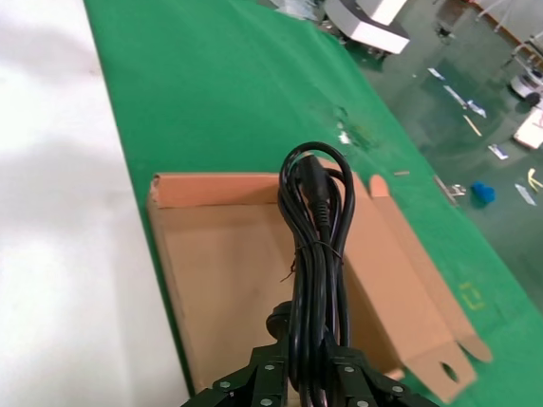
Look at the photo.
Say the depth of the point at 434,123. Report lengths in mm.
2843mm.
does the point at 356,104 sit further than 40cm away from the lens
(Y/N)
Y.
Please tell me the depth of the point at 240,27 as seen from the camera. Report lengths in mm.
735mm.
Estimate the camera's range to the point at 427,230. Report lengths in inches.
23.4in.
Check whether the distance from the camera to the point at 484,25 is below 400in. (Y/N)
Y.
